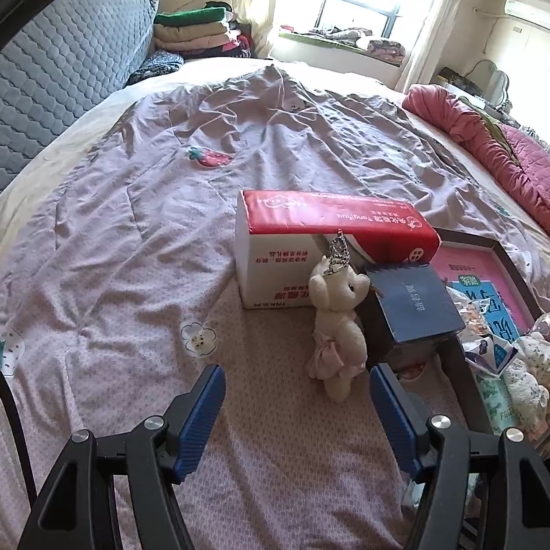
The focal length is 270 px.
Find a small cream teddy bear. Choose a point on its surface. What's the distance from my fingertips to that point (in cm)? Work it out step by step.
Where the fingertips would meet: pixel (299, 368), depth: about 13.1 cm
Small cream teddy bear: pixel (337, 329), depth: about 18.0 cm
Forward = object depth - fingertip depth = 18.0 - 13.1 = 4.9 cm
Right of the fingertips: about 2.5 cm
Down from the fingertips: about -1.4 cm
Straight-line distance = sqrt(forward^2 + right^2 + down^2) = sqrt(4.9^2 + 2.5^2 + (-1.4)^2) = 5.7 cm
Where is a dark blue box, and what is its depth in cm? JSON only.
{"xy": [412, 307], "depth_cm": 19.8}
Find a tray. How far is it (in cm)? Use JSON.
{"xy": [509, 271], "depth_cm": 34.1}
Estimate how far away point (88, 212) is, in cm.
24.2
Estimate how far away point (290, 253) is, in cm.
19.3
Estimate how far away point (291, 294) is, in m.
0.225
